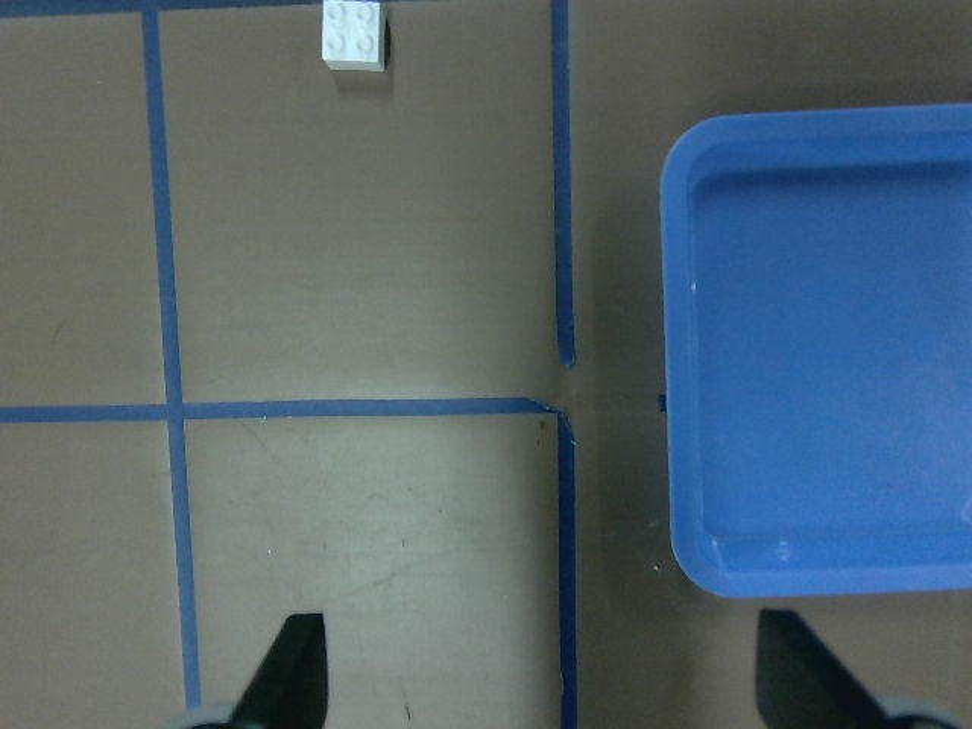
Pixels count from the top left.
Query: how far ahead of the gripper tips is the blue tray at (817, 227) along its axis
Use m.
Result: 0.268
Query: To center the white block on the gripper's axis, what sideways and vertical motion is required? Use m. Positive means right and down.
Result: -0.091, -0.216
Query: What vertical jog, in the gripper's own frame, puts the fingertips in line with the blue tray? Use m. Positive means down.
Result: -0.110
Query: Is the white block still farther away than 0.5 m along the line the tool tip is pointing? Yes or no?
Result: no
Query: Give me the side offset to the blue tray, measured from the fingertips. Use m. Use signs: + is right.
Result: +0.177
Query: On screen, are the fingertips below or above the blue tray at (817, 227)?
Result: below
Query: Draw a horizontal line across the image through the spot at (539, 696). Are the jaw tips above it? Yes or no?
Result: yes
